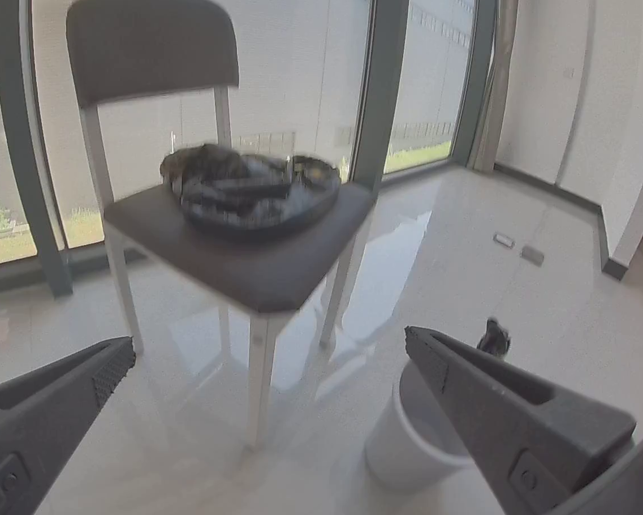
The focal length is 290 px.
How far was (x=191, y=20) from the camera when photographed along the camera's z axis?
15.57 inches

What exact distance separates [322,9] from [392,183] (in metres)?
1.135

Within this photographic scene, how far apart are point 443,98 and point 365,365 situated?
209.8 centimetres

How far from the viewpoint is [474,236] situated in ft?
4.821

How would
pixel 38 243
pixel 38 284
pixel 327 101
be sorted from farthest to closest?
pixel 327 101
pixel 38 284
pixel 38 243

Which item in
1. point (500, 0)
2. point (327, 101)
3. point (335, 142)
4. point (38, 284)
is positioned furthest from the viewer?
point (500, 0)

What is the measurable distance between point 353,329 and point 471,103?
2.391 metres

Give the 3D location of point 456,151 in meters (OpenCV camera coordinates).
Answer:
(1.284, -0.911, 2.535)

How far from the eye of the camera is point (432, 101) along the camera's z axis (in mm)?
1912

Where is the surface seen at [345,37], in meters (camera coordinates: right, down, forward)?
(0.153, -0.994, 1.118)

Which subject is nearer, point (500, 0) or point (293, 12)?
point (293, 12)

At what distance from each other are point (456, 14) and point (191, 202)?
8.034 ft

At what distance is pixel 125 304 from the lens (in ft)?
1.789

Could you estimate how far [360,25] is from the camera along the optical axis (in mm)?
1139

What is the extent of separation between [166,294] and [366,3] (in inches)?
60.52

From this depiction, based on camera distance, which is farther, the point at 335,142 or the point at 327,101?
the point at 335,142

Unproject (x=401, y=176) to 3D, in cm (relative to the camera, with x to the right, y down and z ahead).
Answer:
(53.8, -51.5, 189.0)

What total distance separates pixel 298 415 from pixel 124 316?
1.461ft

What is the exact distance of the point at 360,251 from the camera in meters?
1.215

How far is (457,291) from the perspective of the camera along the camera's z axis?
109.1cm

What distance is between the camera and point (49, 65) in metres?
0.452

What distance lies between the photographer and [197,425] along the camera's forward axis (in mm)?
563

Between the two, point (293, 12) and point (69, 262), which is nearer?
point (69, 262)
